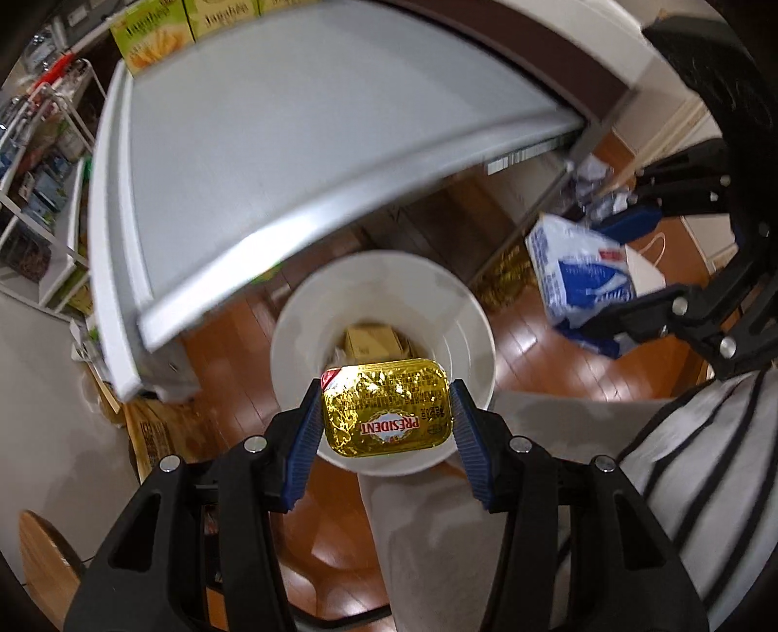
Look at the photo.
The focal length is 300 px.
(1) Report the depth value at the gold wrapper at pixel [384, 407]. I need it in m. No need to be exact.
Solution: 0.10m from the camera.
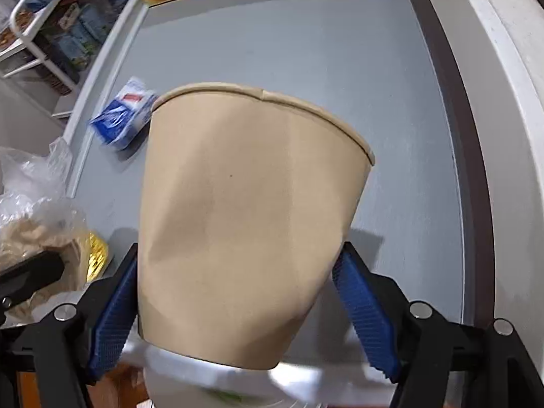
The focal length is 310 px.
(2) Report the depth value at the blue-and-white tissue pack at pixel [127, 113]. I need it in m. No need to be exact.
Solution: 0.27m from the camera.
